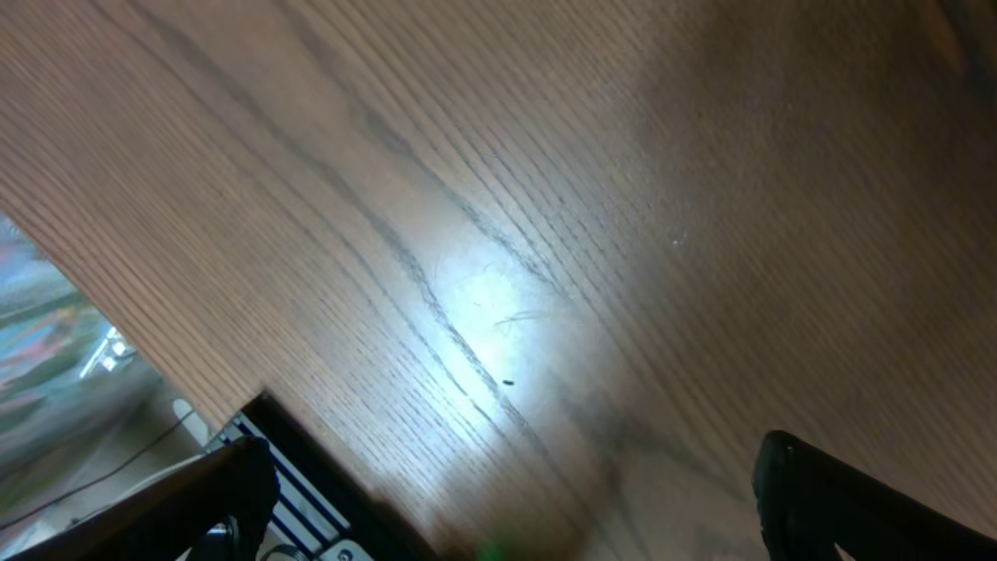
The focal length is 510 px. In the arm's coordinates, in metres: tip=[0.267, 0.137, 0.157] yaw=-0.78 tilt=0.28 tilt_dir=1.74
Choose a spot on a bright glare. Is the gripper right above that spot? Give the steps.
Bright glare: pixel (483, 304)
Going straight down, the gripper lands at: (579, 254)
Error right in the picture: about -0.050 m
Error up in the picture: about -0.032 m
Picture right, in the arm's axes = (cos(yaw), sin(yaw)) = (cos(-0.78), sin(-0.78)) = (0.711, -0.703)
Picture up, in the arm's axes = (-sin(yaw), cos(yaw)) = (0.703, 0.711)
Move = error right * picture right + error up * picture up = -0.050 * (0.711, -0.703) + (-0.032) * (0.703, 0.711) = (-0.058, 0.012) m
Target = tip + move = (0.267, 0.137) + (-0.058, 0.012) = (0.209, 0.149) m
Length of the move = sqrt((-0.058)^2 + 0.012^2) = 0.059 m
Lined up (within 0.02 m)? 0.059 >= 0.02, so no
